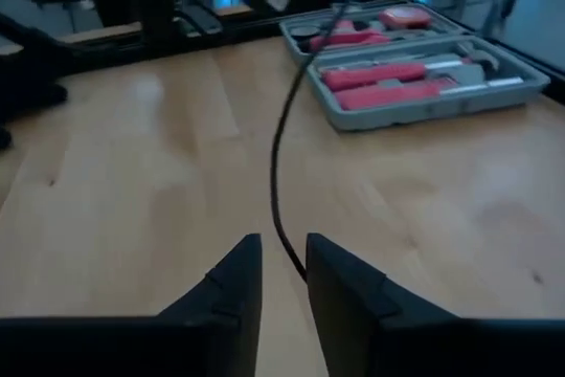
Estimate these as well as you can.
> Looking at this image, if the gripper moves 100 mm forward, will the fingertips stop short of the tool case at pixel (445,87)?
A. No B. Yes
B
> Hey, how would you shift the tool case at pixel (445,87) so it ends up where the grey tool tray at pixel (464,103) is? Use the camera's left/right, up/down and forward/back. Use mm.
right 11 mm / down 17 mm / back 11 mm
